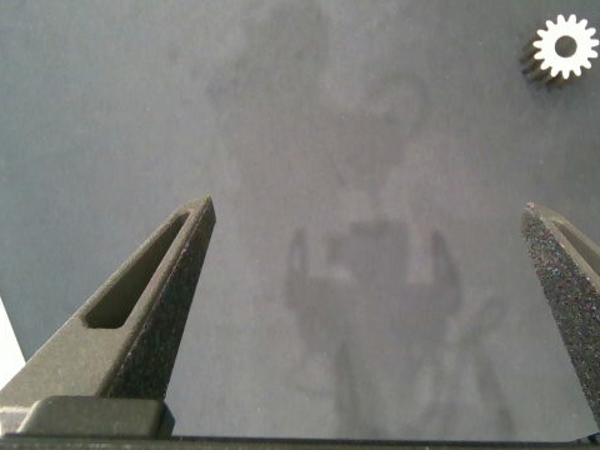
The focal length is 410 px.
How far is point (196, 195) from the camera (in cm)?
31.6
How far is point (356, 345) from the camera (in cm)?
31.2
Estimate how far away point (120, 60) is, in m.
0.316
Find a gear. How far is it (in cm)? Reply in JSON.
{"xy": [560, 51], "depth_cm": 27.9}
